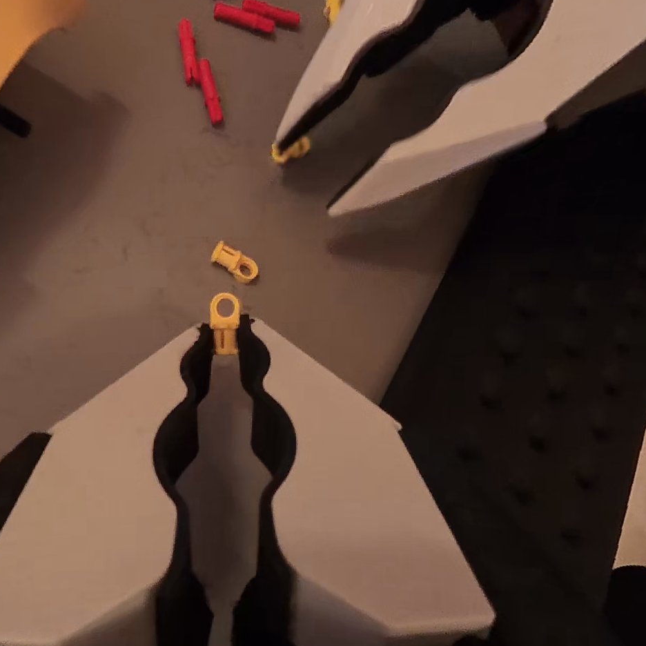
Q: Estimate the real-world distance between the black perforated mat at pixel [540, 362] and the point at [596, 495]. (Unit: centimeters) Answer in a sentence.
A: The estimated distance from the point at [596, 495] to the black perforated mat at pixel [540, 362] is 5.0 cm.
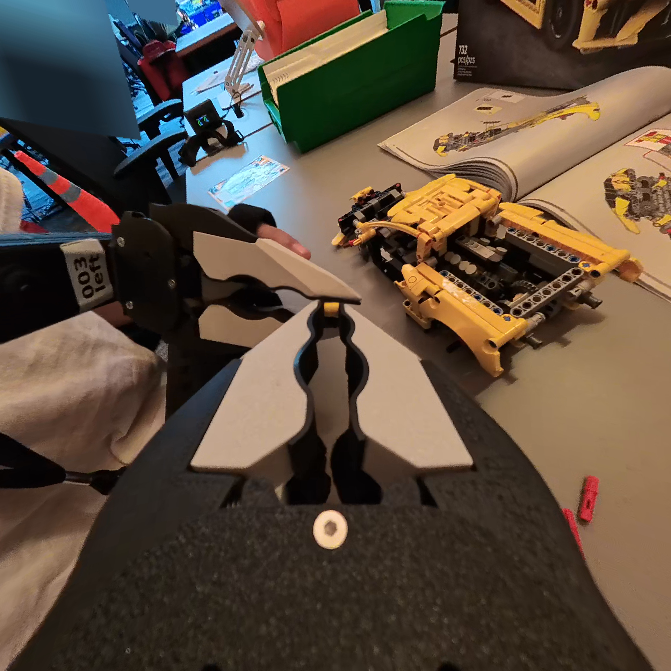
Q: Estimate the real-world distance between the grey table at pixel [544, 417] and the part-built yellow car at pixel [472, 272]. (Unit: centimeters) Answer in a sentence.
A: The estimated distance from the part-built yellow car at pixel [472, 272] to the grey table at pixel [544, 417] is 10.8 cm.
